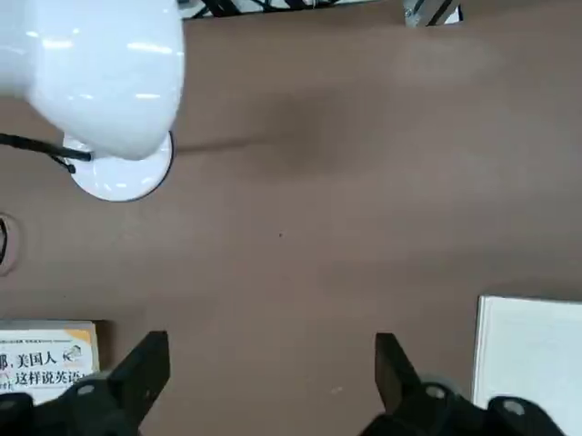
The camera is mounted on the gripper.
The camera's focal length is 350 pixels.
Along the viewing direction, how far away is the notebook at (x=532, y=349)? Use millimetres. about 469 millimetres
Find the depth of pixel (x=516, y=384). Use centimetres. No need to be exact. about 47 centimetres
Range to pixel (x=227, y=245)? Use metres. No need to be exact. about 0.47 metres
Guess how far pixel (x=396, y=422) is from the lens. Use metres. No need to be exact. about 0.08 metres
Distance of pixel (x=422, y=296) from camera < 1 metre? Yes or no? yes
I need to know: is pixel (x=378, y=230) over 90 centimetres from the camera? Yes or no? no
